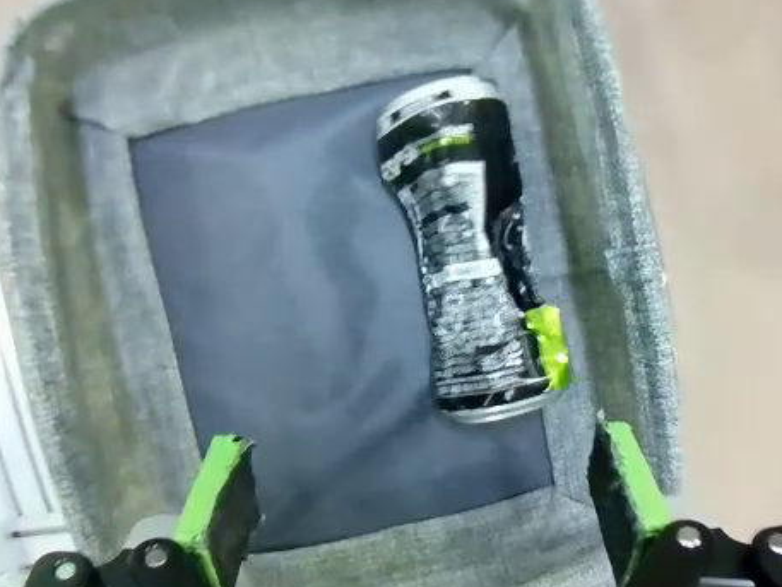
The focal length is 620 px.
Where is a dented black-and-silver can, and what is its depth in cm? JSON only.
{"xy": [468, 247], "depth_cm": 23.5}
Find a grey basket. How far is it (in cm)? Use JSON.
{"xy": [610, 165], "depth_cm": 21.7}
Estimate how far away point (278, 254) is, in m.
0.270
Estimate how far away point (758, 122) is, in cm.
30.0
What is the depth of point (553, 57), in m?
0.238
